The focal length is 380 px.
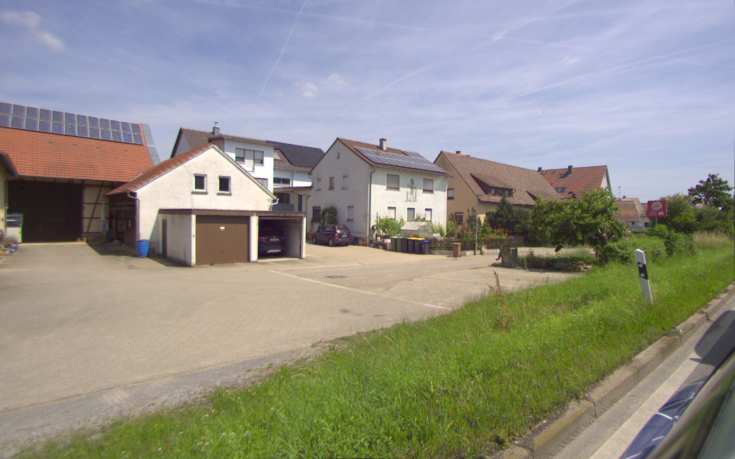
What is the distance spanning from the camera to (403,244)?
91.5 feet

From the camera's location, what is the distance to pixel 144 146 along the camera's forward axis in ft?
112

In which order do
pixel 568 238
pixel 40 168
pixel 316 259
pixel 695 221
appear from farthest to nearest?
pixel 695 221
pixel 40 168
pixel 316 259
pixel 568 238

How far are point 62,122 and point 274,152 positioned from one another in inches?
725

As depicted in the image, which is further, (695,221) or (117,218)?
(695,221)

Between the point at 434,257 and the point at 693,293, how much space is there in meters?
17.3

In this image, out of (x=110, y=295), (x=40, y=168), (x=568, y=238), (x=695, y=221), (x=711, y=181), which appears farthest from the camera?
(x=711, y=181)

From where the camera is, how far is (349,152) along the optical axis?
33.5 metres

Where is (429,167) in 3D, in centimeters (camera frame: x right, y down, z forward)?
(648, -536, 3669)

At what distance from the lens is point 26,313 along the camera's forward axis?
8000 mm

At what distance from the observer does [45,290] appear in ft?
35.9

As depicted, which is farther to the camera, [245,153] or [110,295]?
[245,153]

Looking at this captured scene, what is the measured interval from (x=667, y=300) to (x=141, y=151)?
36.9m

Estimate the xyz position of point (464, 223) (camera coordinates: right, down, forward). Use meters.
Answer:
(11.69, -0.14, 43.65)

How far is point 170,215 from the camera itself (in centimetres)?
1945

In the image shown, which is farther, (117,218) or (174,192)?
(117,218)

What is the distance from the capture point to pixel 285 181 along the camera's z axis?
44434 millimetres

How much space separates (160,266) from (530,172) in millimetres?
55121

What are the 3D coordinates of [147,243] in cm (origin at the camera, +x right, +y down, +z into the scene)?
(-1177, 95, 2083)

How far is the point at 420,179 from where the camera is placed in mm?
35765

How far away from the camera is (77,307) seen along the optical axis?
8.63m

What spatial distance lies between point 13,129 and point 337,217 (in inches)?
1005

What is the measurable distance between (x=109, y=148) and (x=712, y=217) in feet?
179
